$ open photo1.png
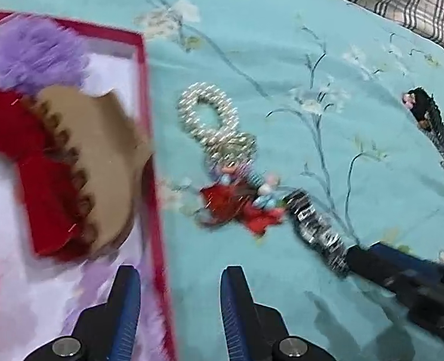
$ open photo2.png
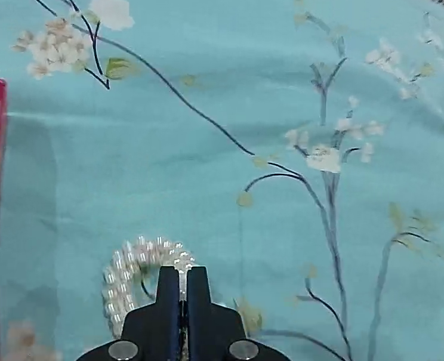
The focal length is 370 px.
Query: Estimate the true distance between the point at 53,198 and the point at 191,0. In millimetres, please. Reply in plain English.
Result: The estimated distance from the point at 191,0 to the point at 53,198 is 161 millimetres.
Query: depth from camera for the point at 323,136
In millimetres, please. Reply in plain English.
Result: The range from the camera to the point at 323,136 is 230 millimetres.
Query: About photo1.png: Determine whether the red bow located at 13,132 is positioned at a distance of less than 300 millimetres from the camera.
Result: yes
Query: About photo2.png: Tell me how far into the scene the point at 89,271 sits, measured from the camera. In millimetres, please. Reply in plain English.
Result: The scene depth at the point at 89,271 is 160 millimetres.
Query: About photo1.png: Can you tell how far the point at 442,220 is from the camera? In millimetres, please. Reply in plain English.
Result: As far as I can tell, the point at 442,220 is 351 millimetres from the camera.
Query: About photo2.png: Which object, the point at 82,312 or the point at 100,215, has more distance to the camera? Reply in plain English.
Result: Depth comparison of the point at 82,312 and the point at 100,215: the farther is the point at 100,215.
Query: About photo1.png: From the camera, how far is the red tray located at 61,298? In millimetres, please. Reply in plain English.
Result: The camera sees the red tray located at 61,298 at a depth of 182 millimetres.
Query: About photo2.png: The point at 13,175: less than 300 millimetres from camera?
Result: yes
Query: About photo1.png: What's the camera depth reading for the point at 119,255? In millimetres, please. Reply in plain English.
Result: From the lens, the point at 119,255 is about 212 millimetres away.
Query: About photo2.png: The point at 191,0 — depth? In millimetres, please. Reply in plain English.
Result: From the lens, the point at 191,0 is about 232 millimetres away.
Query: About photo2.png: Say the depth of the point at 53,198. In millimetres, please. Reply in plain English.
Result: The camera is separated from the point at 53,198 by 166 millimetres.
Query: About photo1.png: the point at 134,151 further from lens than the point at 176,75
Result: no
